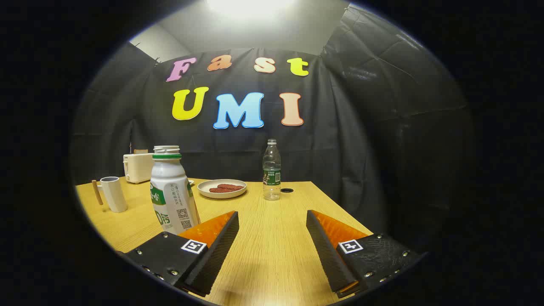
**What's the extra depth of the plate seen at (x=222, y=188) beyond the white juice bottle seen at (x=172, y=191)?
A: 33.6 inches B: 15.7 inches**
B

**For point (x=345, y=107) and the small dark disc seen at (x=287, y=190), whose distance to the camera is larger?
A: point (x=345, y=107) B: the small dark disc seen at (x=287, y=190)**
A

**How far away does the wooden table seen at (x=272, y=247) sit from the point where this was shot?
A: 5.2 inches B: 2.3 inches C: 3.5 inches D: 7.7 inches**
D

**Work out which of point (x=371, y=246) and point (x=272, y=213) is closer to the camera.
A: point (x=272, y=213) B: point (x=371, y=246)**
B

**How far away does point (x=223, y=160) sit from the point where this was shot?
A: 8.1 inches B: 35.2 inches C: 16.9 inches**
B

**Depth of point (x=216, y=72) from the viewer?
A: 34.7 inches B: 50.6 inches**
A

**how far is the wooden table seen at (x=272, y=247) from point (x=216, y=72) in real life
A: 22.2 inches B: 33.9 inches C: 14.6 inches D: 51.6 inches**
D

